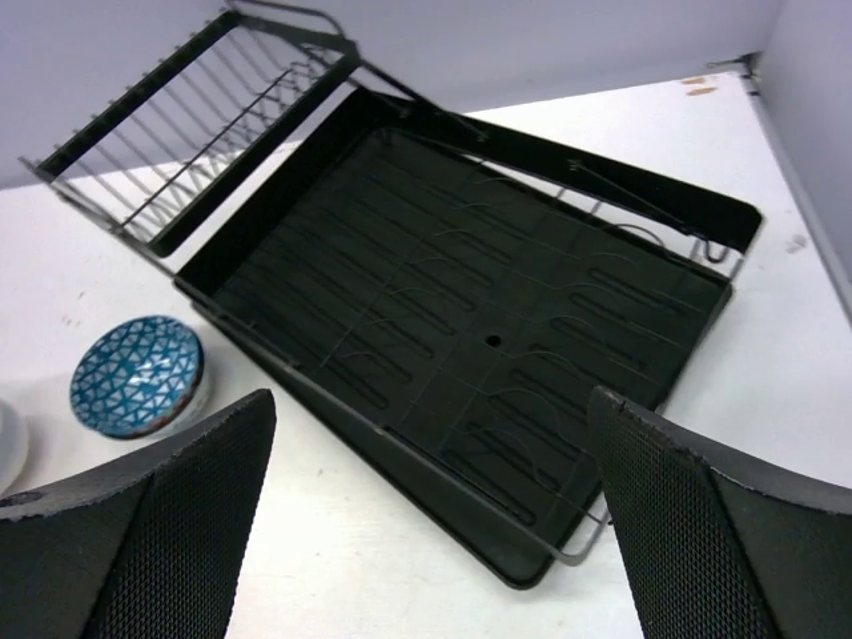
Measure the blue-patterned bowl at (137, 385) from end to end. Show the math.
Physical span ≈ 12.2 cm
Edge pixels: (71, 385), (202, 369)
Span in pixels = √((202 − 71)² + (385 − 369)²) = 132 px
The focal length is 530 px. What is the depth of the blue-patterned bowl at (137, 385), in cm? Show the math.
Depth = focal length × physical span ÷ span in pixels = 530 × 12.2 ÷ 132 = 49.0 cm
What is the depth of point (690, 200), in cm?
40.9
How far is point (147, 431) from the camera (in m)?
0.45
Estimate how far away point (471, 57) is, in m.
0.61
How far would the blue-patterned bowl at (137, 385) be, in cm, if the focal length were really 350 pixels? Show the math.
Depth = focal length × physical span ÷ span in pixels = 350 × 12.2 ÷ 132 = 32.3 cm
